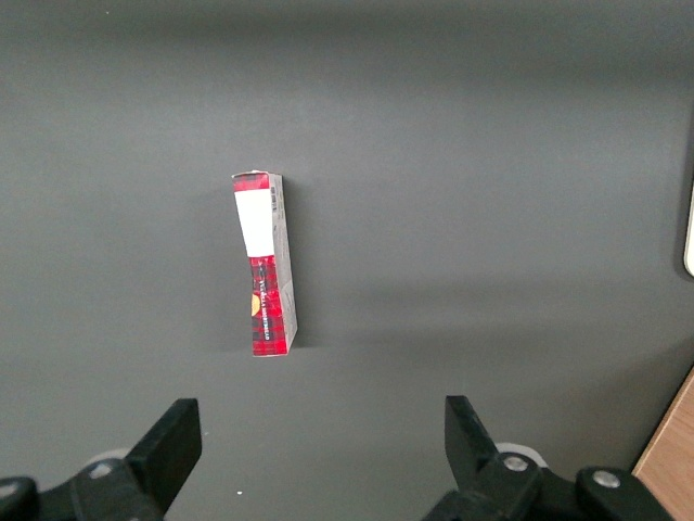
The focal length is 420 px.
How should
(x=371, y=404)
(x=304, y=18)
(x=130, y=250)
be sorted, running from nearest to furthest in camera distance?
(x=304, y=18)
(x=130, y=250)
(x=371, y=404)

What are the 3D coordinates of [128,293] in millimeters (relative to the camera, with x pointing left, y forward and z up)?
(285, 539, -35)

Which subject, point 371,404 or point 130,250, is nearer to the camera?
point 130,250

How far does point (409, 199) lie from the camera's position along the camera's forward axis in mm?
516

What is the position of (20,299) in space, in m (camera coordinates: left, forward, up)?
(0.427, 0.540, -0.042)

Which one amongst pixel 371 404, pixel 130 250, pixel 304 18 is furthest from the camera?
pixel 371 404

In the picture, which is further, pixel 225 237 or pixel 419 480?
pixel 419 480

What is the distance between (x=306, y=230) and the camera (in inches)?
20.58

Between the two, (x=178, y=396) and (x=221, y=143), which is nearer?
(x=221, y=143)

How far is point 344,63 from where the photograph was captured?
0.48 metres

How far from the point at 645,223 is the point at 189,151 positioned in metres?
0.57

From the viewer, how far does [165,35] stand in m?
0.48

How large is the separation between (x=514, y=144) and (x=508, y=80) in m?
0.07

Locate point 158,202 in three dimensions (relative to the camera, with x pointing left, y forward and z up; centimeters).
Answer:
(23.5, 51.6, 7.8)

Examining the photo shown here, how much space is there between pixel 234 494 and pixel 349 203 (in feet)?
1.47

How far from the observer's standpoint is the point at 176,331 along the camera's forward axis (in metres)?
0.55

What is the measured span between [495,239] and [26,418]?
2.216 ft

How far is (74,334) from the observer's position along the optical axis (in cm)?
55.1

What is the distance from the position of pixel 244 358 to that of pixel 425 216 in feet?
1.00

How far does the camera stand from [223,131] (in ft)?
1.64

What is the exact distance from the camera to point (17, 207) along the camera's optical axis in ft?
1.70

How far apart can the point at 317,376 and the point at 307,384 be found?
19 millimetres

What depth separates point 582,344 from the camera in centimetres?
55.7
